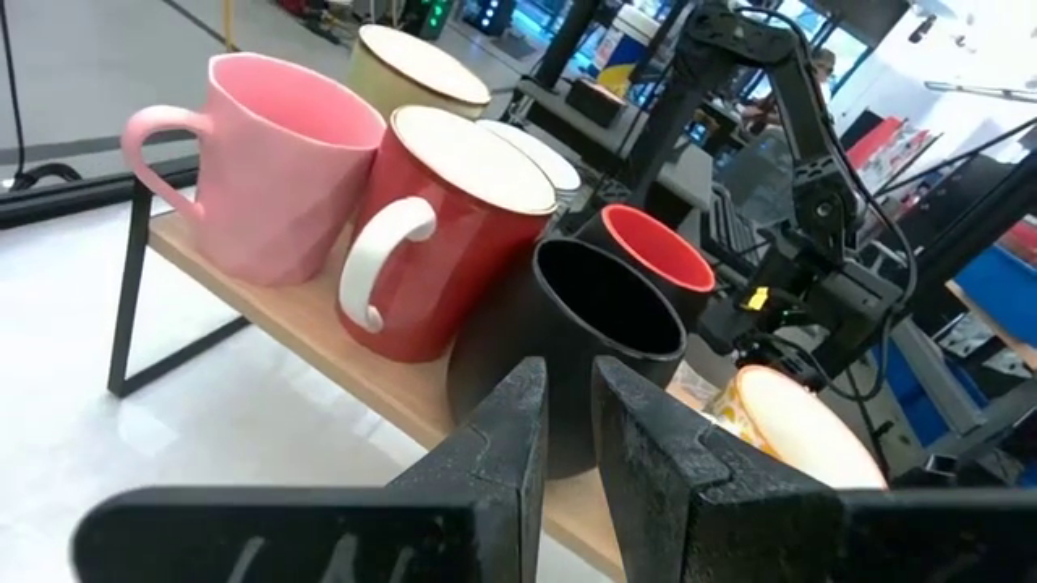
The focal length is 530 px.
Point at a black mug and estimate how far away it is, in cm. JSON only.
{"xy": [660, 245], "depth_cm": 37.4}
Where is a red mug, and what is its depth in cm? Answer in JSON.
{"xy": [459, 201], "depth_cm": 23.6}
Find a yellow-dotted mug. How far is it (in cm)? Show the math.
Pixel: (765, 407)
Opposite edges: (726, 386), (880, 474)
Size in pixels = sqrt((880 - 726)**2 + (474 - 386)**2) = 177 px
Actual size ~ 8.9 cm
Depth = focal length * actual size / size in pixels = 530 * 8.9 / 177 = 26.6 cm
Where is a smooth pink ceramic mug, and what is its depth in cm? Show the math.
Pixel: (264, 224)
Opposite edges: (197, 246), (295, 65)
Size in pixels = sqrt((295 - 197)**2 + (246 - 65)**2) = 206 px
Actual size ~ 11.5 cm
Depth = focal length * actual size / size in pixels = 530 * 11.5 / 206 = 29.6 cm
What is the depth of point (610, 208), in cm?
35.5
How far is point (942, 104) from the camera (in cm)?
414.8
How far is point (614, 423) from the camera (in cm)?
8.7
